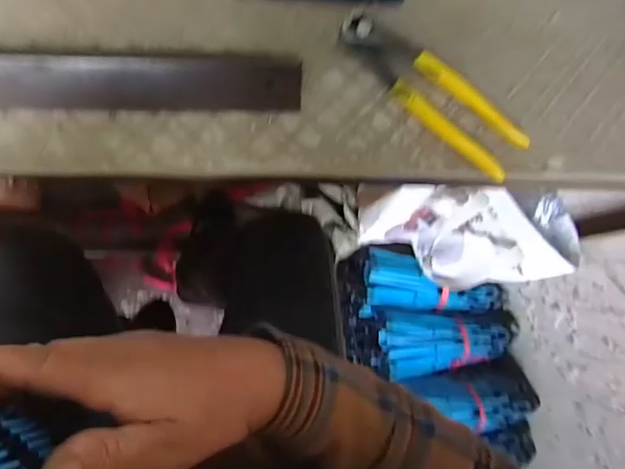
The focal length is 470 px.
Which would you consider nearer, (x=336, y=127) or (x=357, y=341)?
(x=336, y=127)

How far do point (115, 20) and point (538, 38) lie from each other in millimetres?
348

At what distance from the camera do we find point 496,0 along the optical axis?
0.401 meters

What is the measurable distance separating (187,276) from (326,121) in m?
0.485

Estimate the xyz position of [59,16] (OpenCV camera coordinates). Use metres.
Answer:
(-0.188, -0.163, 0.316)

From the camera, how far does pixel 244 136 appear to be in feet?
1.087

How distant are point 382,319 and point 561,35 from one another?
0.616m

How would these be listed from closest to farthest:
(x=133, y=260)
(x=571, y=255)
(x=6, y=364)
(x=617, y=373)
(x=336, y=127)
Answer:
(x=6, y=364) < (x=336, y=127) < (x=571, y=255) < (x=617, y=373) < (x=133, y=260)

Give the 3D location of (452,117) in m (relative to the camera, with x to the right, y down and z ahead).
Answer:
(0.108, -0.093, 0.374)

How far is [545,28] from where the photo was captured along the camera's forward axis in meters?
0.409

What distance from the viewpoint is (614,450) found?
2.623 ft

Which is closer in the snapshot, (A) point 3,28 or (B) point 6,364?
(B) point 6,364

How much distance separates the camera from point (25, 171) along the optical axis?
11.48 inches

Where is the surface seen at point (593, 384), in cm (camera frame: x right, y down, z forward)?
(45.1, 24.0, 83.9)

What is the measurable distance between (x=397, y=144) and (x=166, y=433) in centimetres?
25.5

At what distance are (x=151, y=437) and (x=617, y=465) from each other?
2.744 feet

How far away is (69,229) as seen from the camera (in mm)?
990

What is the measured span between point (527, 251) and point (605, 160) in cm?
33.7

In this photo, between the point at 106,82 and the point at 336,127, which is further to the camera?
the point at 336,127

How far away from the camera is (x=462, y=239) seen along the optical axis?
32.82 inches

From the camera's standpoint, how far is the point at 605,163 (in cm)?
38.7

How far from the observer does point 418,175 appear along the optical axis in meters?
0.361

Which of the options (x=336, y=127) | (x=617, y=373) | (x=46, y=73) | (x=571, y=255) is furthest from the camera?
(x=617, y=373)
